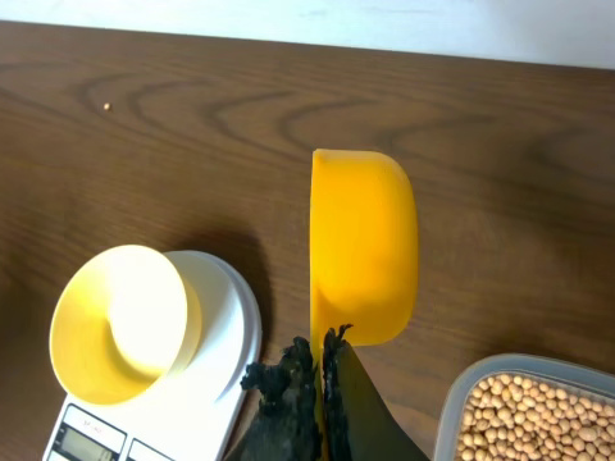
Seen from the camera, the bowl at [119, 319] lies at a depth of 34.8 cm.
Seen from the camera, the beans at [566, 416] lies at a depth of 25.2 cm.
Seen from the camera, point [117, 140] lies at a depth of 47.9 cm.
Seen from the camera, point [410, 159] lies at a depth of 38.5 cm.
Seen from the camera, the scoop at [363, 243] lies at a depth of 10.4 cm.
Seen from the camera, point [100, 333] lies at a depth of 34.5 cm.
